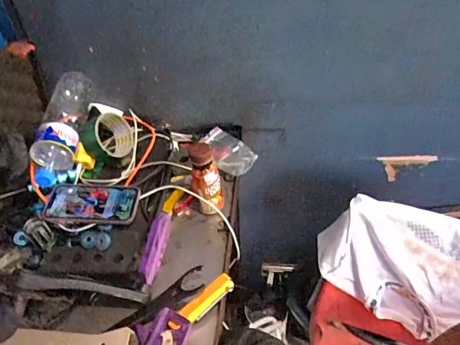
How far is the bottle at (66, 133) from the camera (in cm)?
78.3
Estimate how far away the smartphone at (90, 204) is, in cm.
69.7
